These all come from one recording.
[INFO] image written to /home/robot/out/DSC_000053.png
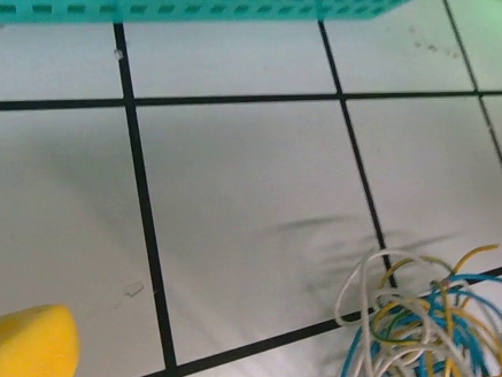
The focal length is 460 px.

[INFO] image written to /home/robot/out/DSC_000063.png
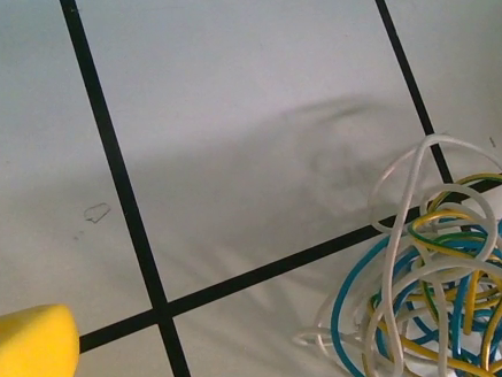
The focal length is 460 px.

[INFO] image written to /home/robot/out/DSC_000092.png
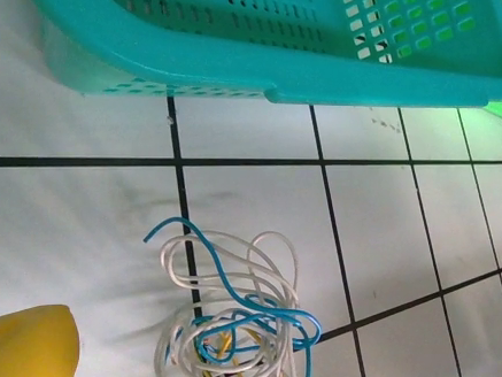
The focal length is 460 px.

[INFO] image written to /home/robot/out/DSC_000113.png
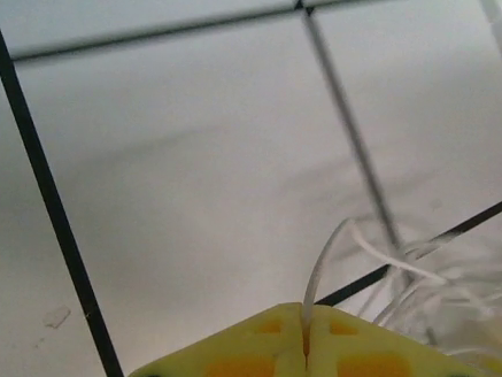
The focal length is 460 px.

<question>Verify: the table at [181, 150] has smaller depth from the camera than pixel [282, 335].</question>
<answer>no</answer>
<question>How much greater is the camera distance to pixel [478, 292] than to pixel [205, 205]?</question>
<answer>3.0 cm</answer>
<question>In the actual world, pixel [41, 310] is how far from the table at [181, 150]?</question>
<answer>5.7 cm</answer>
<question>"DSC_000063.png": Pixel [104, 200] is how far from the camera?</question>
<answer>12.3 cm</answer>
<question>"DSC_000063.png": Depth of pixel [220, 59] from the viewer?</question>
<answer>13.7 cm</answer>
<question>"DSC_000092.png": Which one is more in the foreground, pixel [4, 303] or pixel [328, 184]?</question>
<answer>pixel [4, 303]</answer>
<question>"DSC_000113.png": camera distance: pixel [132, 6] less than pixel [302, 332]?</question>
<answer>no</answer>
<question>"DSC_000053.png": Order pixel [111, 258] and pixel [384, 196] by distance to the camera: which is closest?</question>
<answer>pixel [111, 258]</answer>
